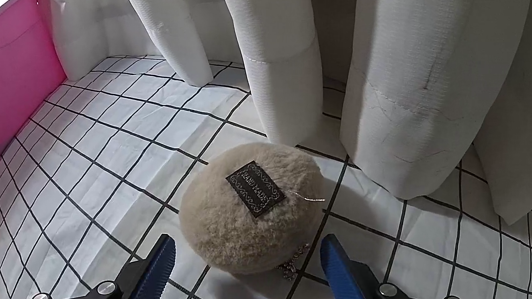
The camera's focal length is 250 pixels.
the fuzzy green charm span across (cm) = Not in this picture.
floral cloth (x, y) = Floral cloth not visible.
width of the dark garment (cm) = No dark garment in view.
